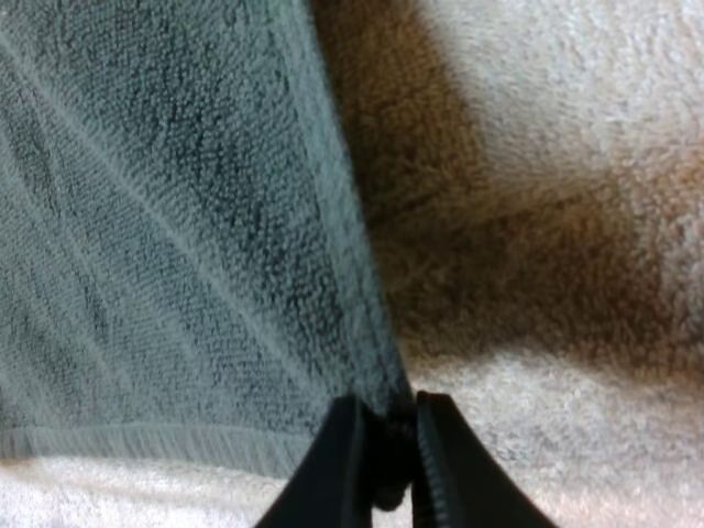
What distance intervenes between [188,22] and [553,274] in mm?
93

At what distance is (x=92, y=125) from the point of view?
0.170m

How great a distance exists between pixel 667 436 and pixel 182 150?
0.119m

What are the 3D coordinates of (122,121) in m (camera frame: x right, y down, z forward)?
(-0.057, -0.037, 0.162)

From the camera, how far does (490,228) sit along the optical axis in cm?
14.3

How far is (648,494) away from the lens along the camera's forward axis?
139 mm

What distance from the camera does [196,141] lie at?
0.149m

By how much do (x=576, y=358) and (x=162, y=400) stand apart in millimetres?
126

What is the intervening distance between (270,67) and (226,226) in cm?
3.8

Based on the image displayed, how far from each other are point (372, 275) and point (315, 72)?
4.1cm

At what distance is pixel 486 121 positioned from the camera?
0.137 metres

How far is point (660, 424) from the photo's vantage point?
0.440 feet

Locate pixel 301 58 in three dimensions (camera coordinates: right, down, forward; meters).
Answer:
(-0.011, -0.041, 0.129)

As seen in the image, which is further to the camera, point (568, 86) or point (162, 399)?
point (162, 399)

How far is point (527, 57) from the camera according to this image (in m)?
0.129

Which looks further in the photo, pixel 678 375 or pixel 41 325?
pixel 41 325

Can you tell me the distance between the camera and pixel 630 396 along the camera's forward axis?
136mm

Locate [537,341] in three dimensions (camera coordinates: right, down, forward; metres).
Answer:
(0.038, 0.014, 0.145)

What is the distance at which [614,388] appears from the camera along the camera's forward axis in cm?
13.7

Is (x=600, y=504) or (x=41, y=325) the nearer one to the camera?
(x=600, y=504)

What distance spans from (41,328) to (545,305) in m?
0.180
